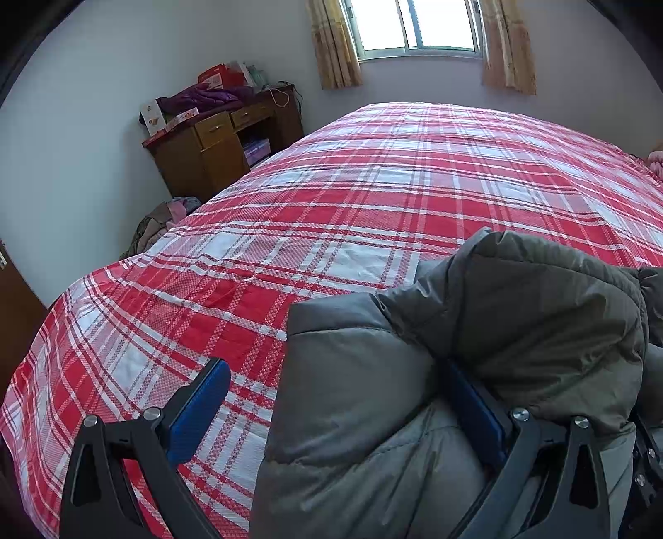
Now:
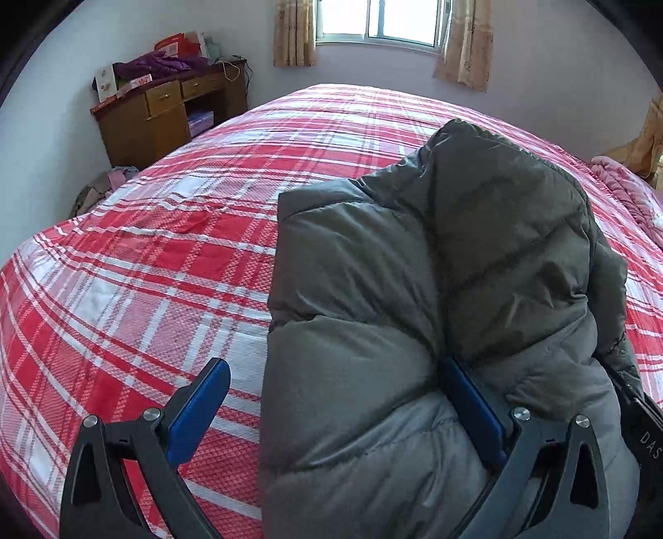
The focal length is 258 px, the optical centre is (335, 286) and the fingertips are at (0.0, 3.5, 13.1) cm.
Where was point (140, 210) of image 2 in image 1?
[174, 271]
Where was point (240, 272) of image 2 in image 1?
[260, 363]
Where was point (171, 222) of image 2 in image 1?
[199, 292]
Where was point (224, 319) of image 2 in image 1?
[239, 417]
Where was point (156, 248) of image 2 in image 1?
[182, 322]
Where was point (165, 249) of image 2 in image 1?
[191, 324]
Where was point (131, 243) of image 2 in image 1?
[162, 311]
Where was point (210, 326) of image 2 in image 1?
[225, 421]
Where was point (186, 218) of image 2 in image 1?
[213, 288]
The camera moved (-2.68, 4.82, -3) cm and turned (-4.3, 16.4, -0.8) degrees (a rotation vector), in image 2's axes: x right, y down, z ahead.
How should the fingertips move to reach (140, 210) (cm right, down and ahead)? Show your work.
In image 1: (174, 271)
Lens distortion: too large to triangulate
Depth ≈ 21.5 cm
Right of the camera ≈ -21.6 cm
Down from the camera ≈ -8.5 cm
From the fingertips = (right, down, depth) - fingertips = (-21.6, -8.5, 21.5) - (0.0, 3.5, 13.1) = (-21.6, -12.0, 8.4) cm
Between the fingers? no
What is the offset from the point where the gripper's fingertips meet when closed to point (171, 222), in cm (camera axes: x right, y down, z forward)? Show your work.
In image 1: (199, 292)
Lens distortion: too large to triangulate
Depth ≈ 19.9 cm
Right of the camera ≈ -15.3 cm
Down from the camera ≈ -6.0 cm
From the fingertips = (right, down, depth) - fingertips = (-15.3, -6.0, 19.9) - (0.0, 3.5, 13.1) = (-15.3, -9.5, 6.8) cm
Between the fingers? no
